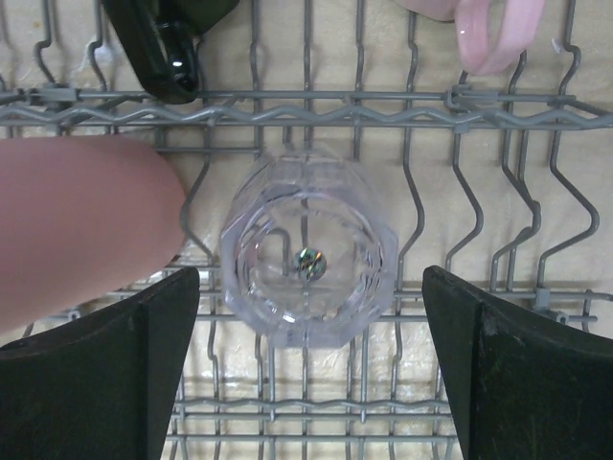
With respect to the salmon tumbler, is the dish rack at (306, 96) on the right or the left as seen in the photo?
Right.

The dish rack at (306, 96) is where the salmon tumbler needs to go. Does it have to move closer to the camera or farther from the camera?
Farther.

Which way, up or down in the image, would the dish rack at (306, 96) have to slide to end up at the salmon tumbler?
Down.

